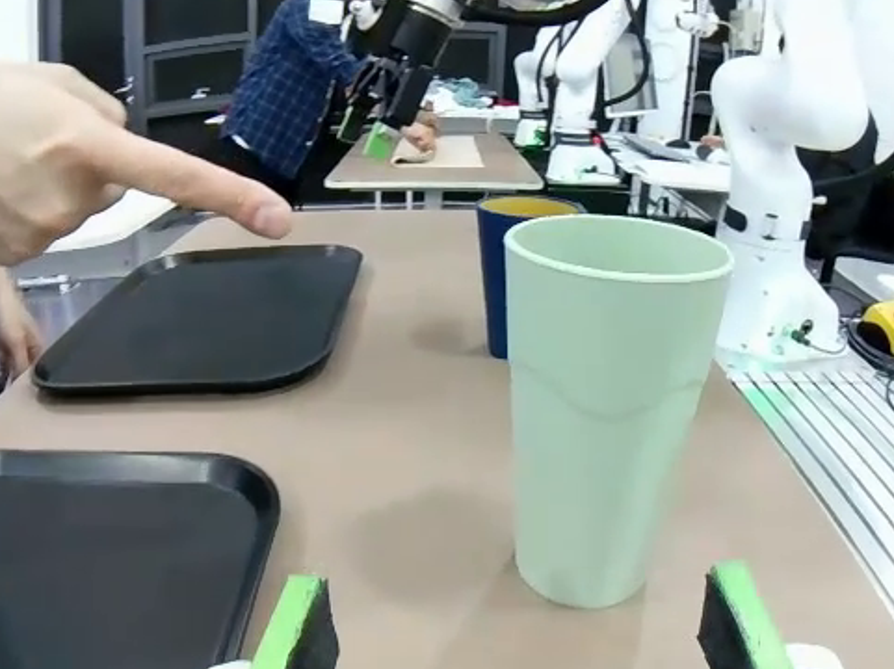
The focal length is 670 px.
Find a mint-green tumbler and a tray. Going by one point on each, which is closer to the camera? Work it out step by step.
Mint-green tumbler: pixel (616, 300), depth: about 21.6 cm
Tray: pixel (218, 322), depth: about 54.4 cm
Depths: 21.6 < 54.4
Closer to the camera: mint-green tumbler
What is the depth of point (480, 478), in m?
0.378
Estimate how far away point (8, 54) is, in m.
3.222
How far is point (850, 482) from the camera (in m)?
0.635
